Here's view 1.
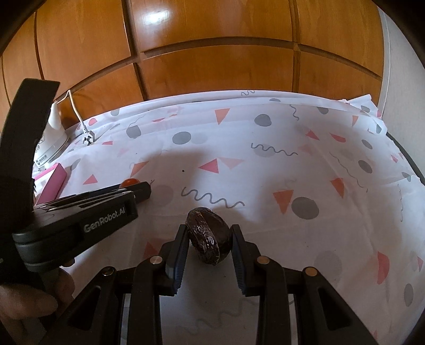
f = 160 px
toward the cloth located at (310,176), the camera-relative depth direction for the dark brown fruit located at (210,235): farther
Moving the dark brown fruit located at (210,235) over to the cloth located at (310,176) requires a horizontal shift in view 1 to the right.
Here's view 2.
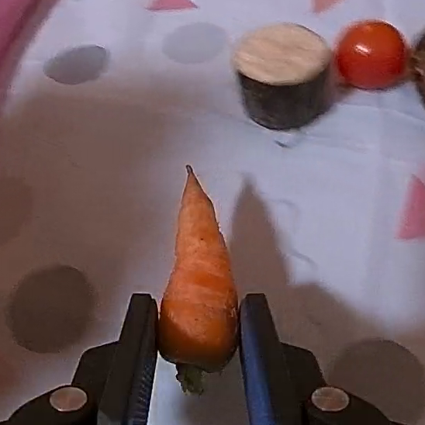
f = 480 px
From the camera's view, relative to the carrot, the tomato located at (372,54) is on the right.
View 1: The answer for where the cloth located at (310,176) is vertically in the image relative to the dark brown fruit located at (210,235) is up.
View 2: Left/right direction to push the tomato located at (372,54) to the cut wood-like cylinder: left.
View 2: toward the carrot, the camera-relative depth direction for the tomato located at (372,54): closer
